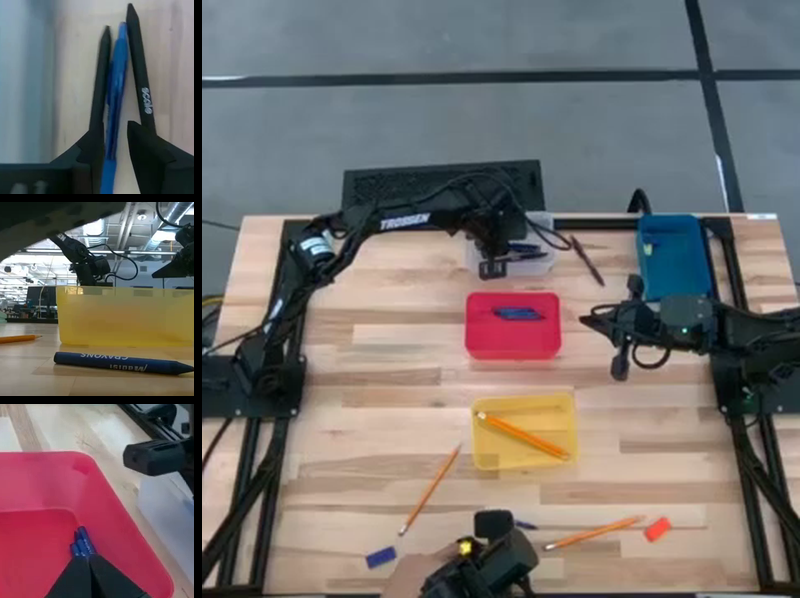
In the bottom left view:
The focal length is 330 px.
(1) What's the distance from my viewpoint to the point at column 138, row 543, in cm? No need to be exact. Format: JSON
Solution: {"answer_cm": 25}
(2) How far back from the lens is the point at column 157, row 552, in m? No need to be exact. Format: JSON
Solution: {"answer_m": 0.34}
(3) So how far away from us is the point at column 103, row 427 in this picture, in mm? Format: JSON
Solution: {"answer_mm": 557}
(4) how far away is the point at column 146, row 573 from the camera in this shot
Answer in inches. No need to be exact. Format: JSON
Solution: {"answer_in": 9}
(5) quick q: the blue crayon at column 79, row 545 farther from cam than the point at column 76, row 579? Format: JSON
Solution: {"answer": true}
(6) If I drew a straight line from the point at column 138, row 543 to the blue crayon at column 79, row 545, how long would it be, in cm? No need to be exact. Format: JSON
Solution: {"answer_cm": 7}
